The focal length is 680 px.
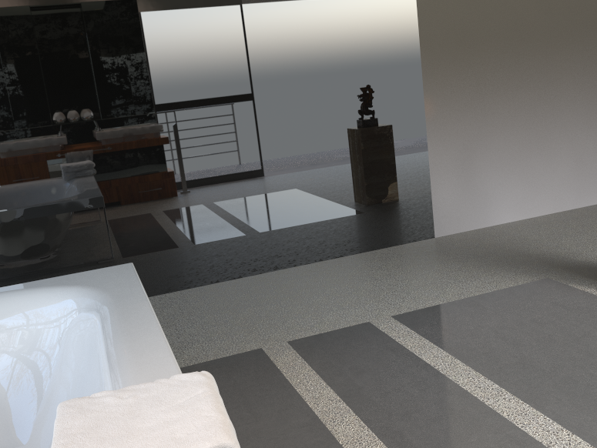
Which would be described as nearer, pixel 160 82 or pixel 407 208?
pixel 160 82

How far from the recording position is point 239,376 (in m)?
2.89

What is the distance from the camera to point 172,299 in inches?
161

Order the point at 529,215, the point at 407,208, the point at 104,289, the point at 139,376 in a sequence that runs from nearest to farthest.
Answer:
1. the point at 139,376
2. the point at 104,289
3. the point at 407,208
4. the point at 529,215

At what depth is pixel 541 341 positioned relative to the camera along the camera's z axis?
2.84 metres

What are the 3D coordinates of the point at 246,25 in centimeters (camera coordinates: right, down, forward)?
(-31, -119, 412)

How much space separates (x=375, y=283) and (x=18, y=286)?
6.32 ft

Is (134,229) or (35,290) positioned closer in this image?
(35,290)

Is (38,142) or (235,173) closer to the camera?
(38,142)

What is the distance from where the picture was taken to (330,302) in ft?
12.0

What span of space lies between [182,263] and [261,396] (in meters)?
1.71

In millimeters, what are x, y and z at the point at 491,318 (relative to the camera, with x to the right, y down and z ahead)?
(903, 443, 3168)

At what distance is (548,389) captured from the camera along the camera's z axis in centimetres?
244

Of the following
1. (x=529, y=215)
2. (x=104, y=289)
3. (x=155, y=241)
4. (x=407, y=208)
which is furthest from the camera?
(x=529, y=215)

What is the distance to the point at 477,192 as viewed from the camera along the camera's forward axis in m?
4.82

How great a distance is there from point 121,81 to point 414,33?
191 cm

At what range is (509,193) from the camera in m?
4.91

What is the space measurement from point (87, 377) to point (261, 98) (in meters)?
2.36

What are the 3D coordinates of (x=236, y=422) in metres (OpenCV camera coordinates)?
(-0.23, 0.72, 2.49)

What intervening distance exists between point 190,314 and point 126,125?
3.80 feet

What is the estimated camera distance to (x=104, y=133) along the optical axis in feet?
13.0

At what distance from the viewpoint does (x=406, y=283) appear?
384 cm

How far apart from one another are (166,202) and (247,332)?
1131 mm
